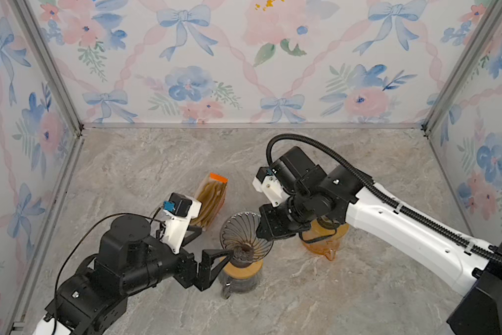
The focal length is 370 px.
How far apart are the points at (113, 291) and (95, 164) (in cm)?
68.5
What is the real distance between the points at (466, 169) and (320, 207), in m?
0.776
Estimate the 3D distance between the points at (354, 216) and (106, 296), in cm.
37.1
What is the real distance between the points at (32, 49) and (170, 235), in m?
0.739
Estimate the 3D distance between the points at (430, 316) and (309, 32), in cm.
78.2
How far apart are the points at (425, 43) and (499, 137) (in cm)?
32.5
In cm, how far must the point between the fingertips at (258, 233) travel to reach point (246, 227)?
3.0
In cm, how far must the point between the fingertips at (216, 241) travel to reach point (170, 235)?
11.4
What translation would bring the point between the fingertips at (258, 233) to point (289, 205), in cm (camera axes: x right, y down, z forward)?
4.8, -7.4, -12.0
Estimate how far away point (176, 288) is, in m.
0.894
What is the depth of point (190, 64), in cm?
111.1
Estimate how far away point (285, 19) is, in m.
1.005
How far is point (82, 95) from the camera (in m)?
1.190
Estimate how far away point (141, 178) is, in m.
1.107
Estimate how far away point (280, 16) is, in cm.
99.6
